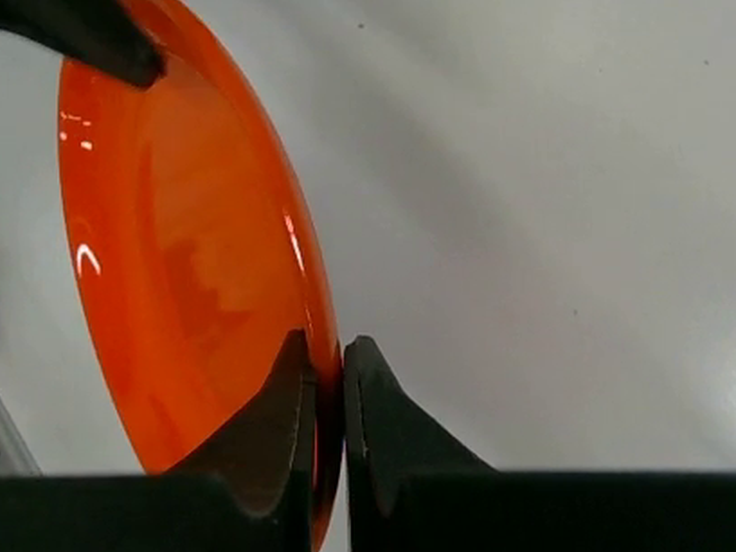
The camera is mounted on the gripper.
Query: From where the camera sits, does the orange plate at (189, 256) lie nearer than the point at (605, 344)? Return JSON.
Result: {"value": true}
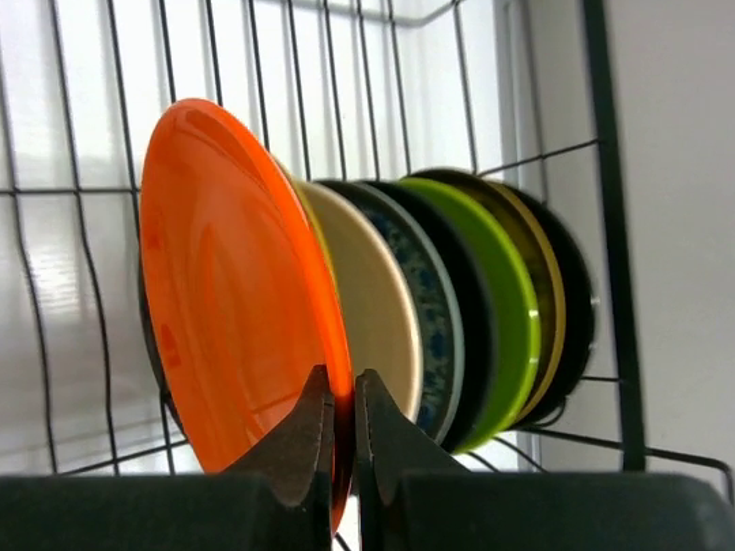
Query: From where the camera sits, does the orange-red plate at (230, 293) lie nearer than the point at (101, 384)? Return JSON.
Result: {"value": true}
